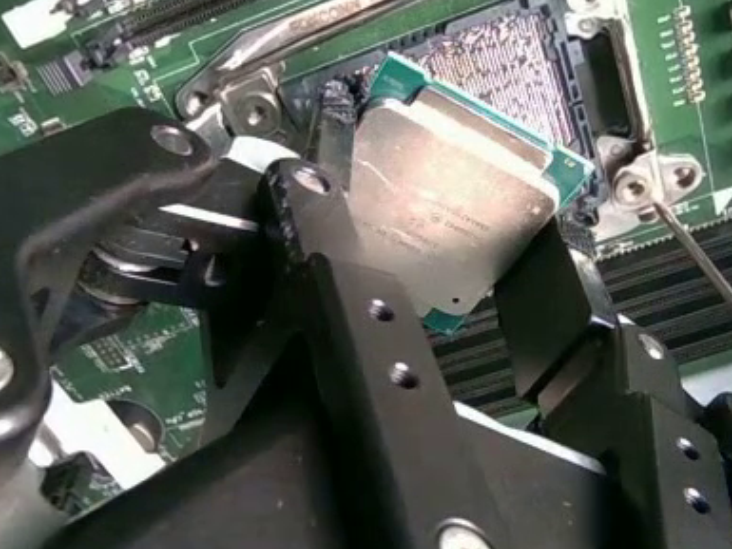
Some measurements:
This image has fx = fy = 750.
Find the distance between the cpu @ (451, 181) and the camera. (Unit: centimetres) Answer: 13.7 cm.
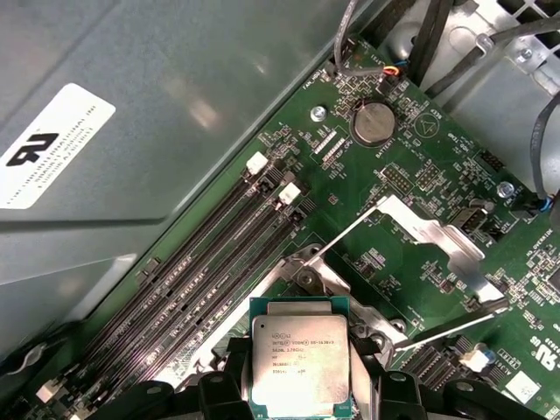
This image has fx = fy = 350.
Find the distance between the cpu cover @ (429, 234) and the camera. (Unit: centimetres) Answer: 12.6 cm.
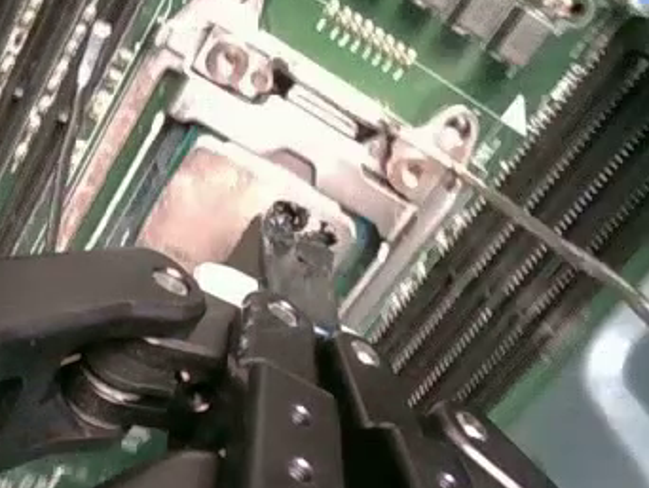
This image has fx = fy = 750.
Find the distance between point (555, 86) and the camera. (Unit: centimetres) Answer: 17.1 cm.
